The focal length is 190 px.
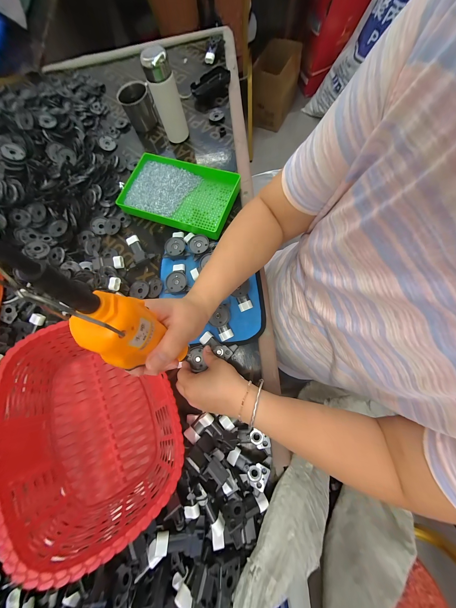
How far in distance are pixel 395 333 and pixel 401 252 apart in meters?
0.075

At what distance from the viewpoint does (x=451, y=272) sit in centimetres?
14.8

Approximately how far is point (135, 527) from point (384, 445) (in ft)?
0.954

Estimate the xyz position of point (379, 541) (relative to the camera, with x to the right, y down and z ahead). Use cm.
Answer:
(34.1, 53.5, 43.1)

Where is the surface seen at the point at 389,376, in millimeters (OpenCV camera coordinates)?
(171, 76, 203)

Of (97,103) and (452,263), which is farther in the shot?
(97,103)

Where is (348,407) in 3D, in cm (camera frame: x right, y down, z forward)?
(31.9, 27.2, 50.6)

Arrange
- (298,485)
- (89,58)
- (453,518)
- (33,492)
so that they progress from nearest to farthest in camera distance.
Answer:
(453,518) < (33,492) < (298,485) < (89,58)

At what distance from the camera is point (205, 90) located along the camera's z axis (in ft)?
1.708

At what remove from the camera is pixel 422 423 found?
0.195 m

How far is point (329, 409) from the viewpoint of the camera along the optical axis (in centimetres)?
26.1

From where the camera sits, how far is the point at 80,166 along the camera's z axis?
1.519 ft

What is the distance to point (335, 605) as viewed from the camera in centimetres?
31.5

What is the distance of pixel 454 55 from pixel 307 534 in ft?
1.633

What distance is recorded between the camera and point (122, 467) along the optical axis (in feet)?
0.905

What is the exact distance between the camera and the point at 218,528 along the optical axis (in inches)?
10.10

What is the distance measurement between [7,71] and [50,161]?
503 millimetres

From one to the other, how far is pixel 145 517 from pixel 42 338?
0.269m

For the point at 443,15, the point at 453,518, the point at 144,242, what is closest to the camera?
the point at 443,15

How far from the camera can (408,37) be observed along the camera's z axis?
13.9 centimetres

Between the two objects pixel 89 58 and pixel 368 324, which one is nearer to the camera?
pixel 368 324

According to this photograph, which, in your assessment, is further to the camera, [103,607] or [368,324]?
[103,607]

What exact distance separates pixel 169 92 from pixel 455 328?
24.12 inches
